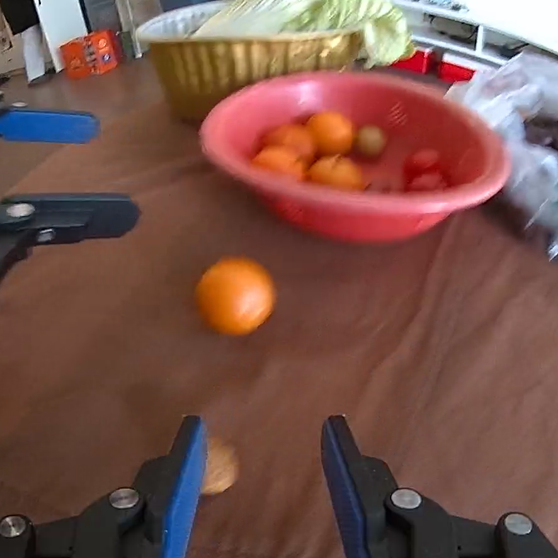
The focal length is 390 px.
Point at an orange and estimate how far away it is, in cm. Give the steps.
Location: (235, 293)
Opposite edges: (195, 296), (274, 296)
Size in pixels = 274 − 195 = 79 px
Real size ≈ 3.8 cm
Distance from the camera = focal length × real size ÷ size in pixels = 390 × 3.8 ÷ 79 = 18.8 cm
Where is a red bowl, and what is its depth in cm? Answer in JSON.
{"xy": [413, 114], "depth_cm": 25.2}
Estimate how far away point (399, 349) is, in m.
0.18
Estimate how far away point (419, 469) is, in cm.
14.5
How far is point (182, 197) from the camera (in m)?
0.27
